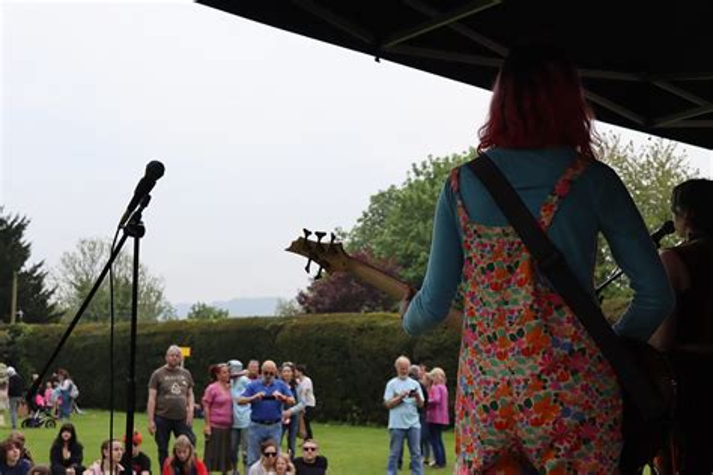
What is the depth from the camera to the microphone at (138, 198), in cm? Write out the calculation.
Edge pixels: (155, 159), (122, 227)
Actual size across the view ≈ 31.0 cm
Apparent size = √((155 − 122)² + (227 − 159)²) = 76 px
Focal length ≈ 1000 px
Depth = focal length × actual size / apparent size = 1000 × 31.0 / 76 = 407.9 cm
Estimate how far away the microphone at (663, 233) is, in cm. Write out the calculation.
Edge pixels: (673, 222), (653, 242)
Actual size across the view ≈ 10.4 cm
Apparent size = √((673 − 653)² + (242 − 222)²) = 28 px
Depth = focal length × actual size / apparent size = 1000 × 10.4 / 28 = 371.4 cm
